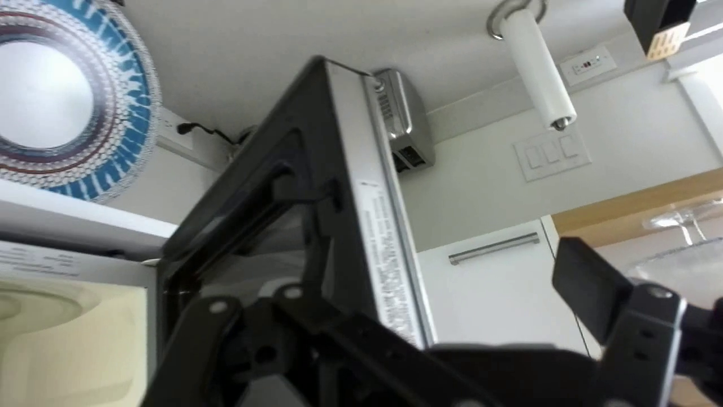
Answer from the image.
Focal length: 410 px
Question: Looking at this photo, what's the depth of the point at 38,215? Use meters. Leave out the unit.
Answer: 0.364

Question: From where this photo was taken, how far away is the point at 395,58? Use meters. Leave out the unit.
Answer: 1.034

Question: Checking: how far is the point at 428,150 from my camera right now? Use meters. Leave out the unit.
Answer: 1.142

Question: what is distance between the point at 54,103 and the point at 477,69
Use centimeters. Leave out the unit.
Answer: 96.6

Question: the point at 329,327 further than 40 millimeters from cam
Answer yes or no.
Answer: Yes

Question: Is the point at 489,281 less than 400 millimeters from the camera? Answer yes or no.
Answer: No

